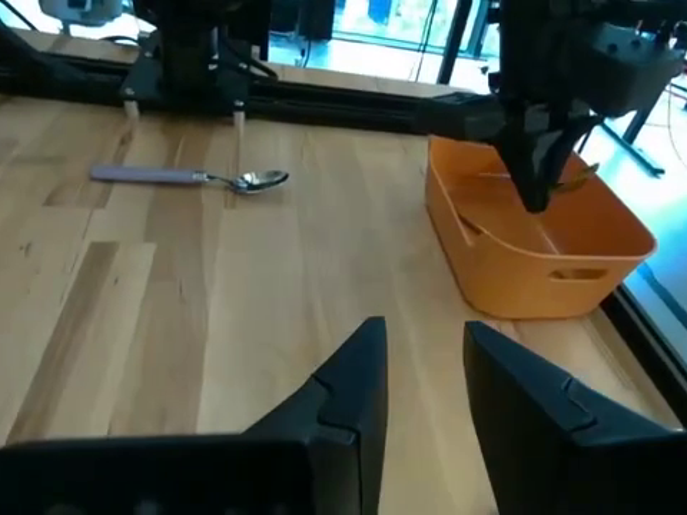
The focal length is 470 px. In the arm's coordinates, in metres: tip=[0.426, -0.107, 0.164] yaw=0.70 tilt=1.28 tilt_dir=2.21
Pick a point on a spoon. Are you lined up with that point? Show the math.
Spoon: at (252, 183)
Going straight down, the gripper lands: below the image
Error right in the image ≈ -0.111 m
Error up in the image ≈ 0.296 m
Image right, in the arm's axes = (cos(yaw), sin(yaw)) = (cos(0.70), sin(0.70)) = (0.765, 0.644)
Image up, in the arm's axes = (-sin(yaw), cos(yaw)) = (-0.644, 0.765)
Move = error right × image right + error up × image up = -0.111 × (0.765, 0.644) + 0.296 × (-0.644, 0.765) = (-0.276, 0.155) m
Target = tip + move = (0.426, -0.107) + (-0.276, 0.155) = (0.150, 0.048) m
Length of the move = √((-0.276)² + 0.155²) = 0.317 m
Lined up (within 0.02 m)? 0.317 ≥ 0.02, so no
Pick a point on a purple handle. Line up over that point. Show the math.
Purple handle: at (106, 172)
Going straight down, the gripper lands: below the image
Error right in the image ≈ -0.233 m
Error up in the image ≈ 0.284 m
Image right, in the arm's axes = (cos(yaw), sin(yaw)) = (cos(0.70), sin(0.70)) = (0.765, 0.644)
Image up, in the arm's axes = (-sin(yaw), cos(yaw)) = (-0.644, 0.765)
Move = error right × image right + error up × image up = -0.233 × (0.765, 0.644) + 0.284 × (-0.644, 0.765) = (-0.361, 0.067) m
Target = tip + move = (0.426, -0.107) + (-0.361, 0.067) = (0.065, -0.040) m
Length of the move = √((-0.361)² + 0.067²) = 0.367 m
Lined up already (within 0.02 m)? 0.367 ≥ 0.02, so no
